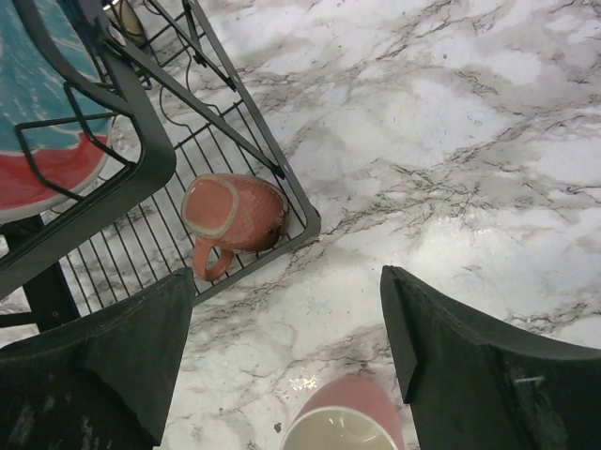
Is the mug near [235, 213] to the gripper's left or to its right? Left.
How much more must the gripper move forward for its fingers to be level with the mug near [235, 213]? 93 millimetres.
